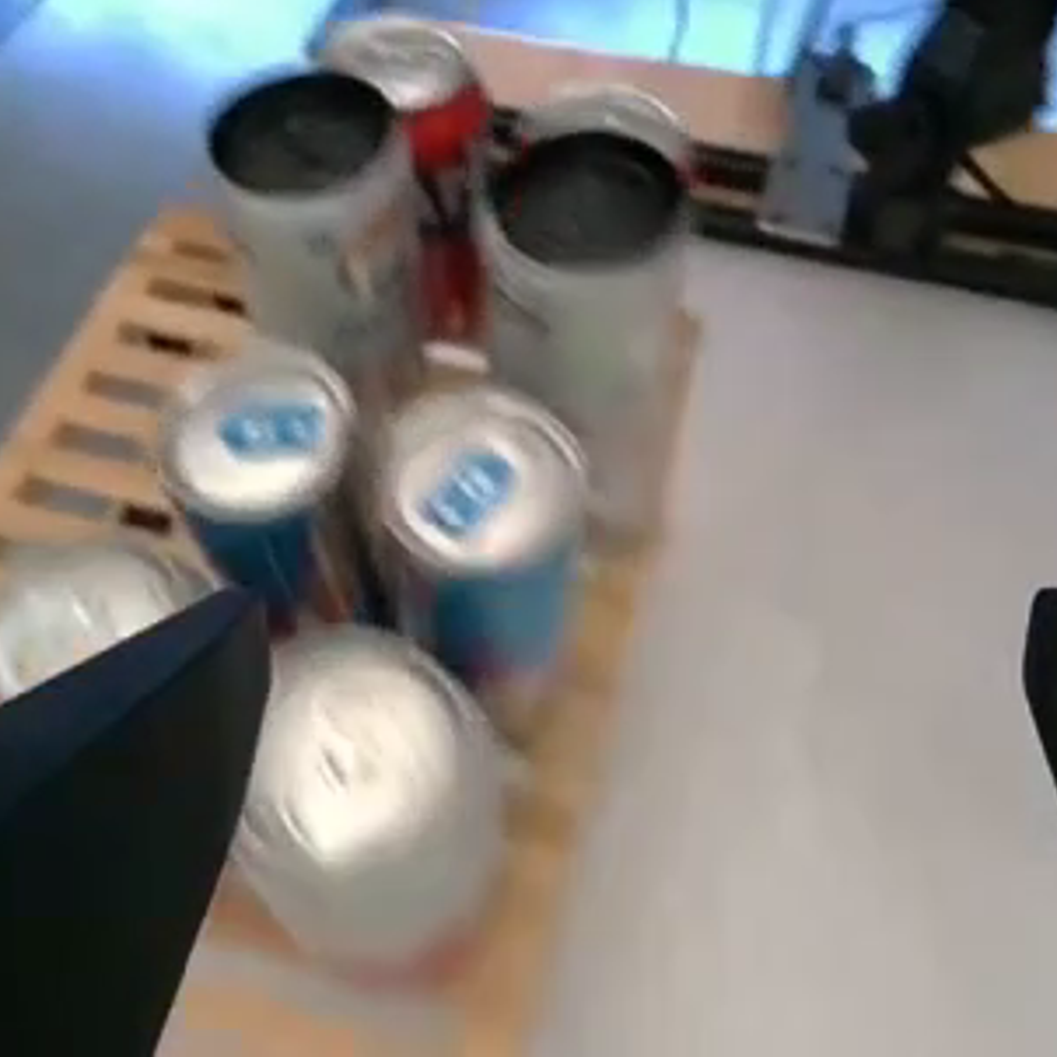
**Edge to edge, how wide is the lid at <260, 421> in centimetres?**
4.7

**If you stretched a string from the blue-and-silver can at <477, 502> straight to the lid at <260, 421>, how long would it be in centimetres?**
6.0

